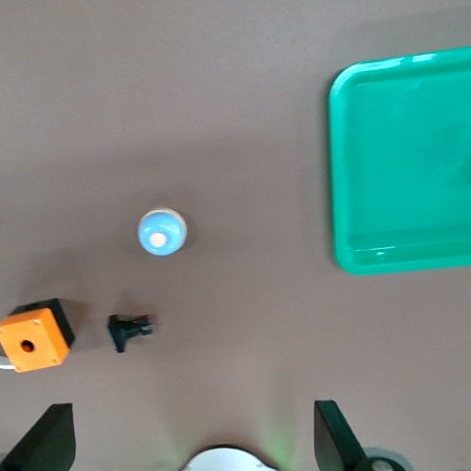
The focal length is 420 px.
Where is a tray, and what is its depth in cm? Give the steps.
Position in the image: (413, 208)
Opposite edges: (440, 51), (458, 265)
Size in pixels = √((458 − 440)² + (265 − 51)²) = 215 px
True size ≈ 26.7 cm
Depth = focal length × true size ÷ size in pixels = 420 × 26.7 ÷ 215 = 52.2 cm
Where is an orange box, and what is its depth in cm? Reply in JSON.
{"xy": [37, 337], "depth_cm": 58.1}
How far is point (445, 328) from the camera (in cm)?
61.8
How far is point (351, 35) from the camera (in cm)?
47.9
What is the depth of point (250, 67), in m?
0.50
